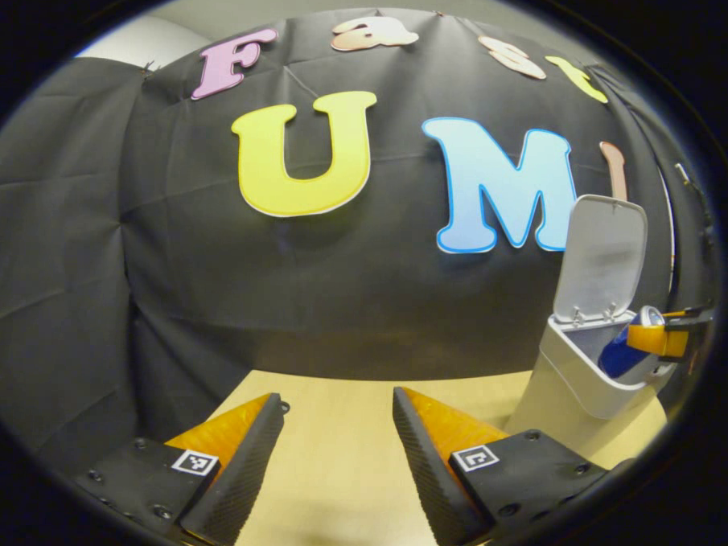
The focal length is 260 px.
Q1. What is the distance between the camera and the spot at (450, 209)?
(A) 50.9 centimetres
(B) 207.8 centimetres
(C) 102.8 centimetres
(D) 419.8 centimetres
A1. A

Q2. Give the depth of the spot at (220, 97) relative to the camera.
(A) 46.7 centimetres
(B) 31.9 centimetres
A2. A

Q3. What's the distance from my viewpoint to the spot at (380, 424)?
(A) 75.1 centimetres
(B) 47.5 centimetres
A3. B

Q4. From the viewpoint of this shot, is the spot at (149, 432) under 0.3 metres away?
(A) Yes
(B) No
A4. B

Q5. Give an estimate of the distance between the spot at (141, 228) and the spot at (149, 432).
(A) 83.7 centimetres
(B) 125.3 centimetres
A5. A

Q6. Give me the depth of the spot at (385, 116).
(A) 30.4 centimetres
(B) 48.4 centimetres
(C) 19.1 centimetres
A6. B

